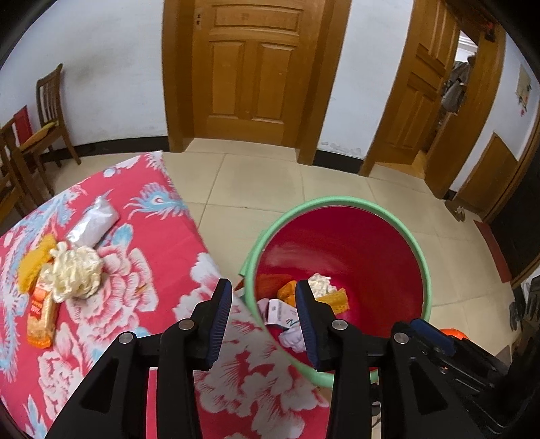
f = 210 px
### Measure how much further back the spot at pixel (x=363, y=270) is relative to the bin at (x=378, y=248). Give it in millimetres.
55

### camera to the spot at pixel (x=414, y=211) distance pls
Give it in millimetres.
1203

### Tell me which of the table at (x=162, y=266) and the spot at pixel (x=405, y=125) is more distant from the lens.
spot at pixel (x=405, y=125)

